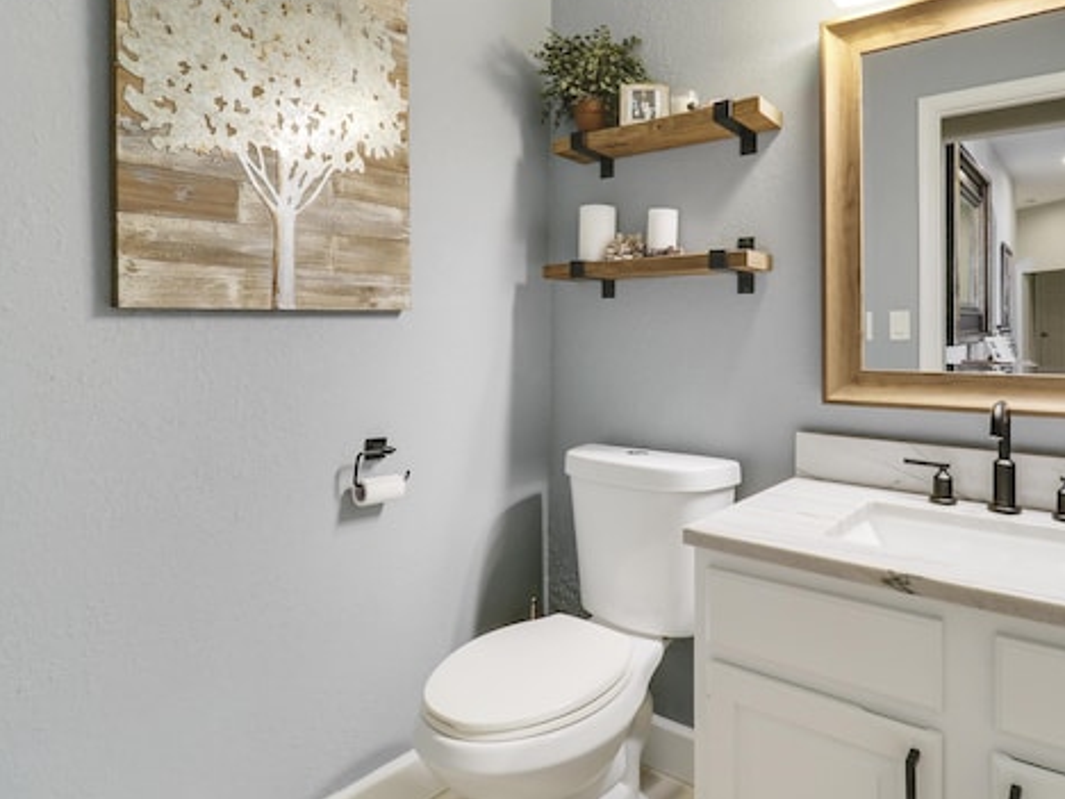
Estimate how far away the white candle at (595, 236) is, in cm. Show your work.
Edges: (596, 203), (596, 261)
Real size ≈ 15.5 cm
Apparent size = 261 - 203 = 58 px
Focal length ≈ 700 px
Distance from the camera = focal length × real size / apparent size = 700 × 15.5 / 58 = 187.1 cm
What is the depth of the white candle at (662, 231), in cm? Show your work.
Edges: (662, 207), (662, 254)
Real size ≈ 11.9 cm
Apparent size = 254 - 207 = 47 px
Distance from the camera = focal length × real size / apparent size = 700 × 11.9 / 47 = 177.2 cm
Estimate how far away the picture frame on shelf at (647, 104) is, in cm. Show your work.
Edges: (618, 104), (669, 104)
Real size ≈ 13.0 cm
Apparent size = 669 - 618 = 51 px
Distance from the camera = focal length × real size / apparent size = 700 × 13.0 / 51 = 178.4 cm
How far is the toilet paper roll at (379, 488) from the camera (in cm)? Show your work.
Edges: (351, 493), (407, 487)
Real size ≈ 12.5 cm
Apparent size = √((407 - 351)² + (493 - 487)²) = 56 px
Distance from the camera = focal length × real size / apparent size = 700 × 12.5 / 56 = 156.2 cm
